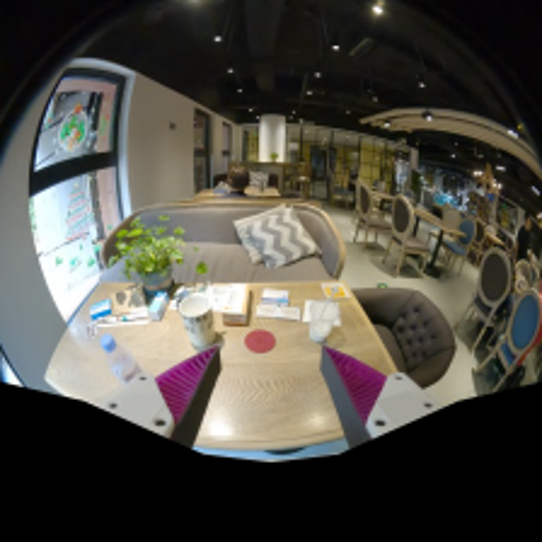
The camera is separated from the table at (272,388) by 0.460 m.
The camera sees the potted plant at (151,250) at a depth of 0.637 m.
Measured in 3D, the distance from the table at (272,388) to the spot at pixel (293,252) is 1.077 m.
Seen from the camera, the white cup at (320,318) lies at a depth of 0.545 m.
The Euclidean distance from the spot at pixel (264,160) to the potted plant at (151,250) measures 4.861 m.
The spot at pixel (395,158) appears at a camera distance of 5.295 m.
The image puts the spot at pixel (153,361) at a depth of 0.485 m.
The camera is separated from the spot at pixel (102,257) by 1.177 m.
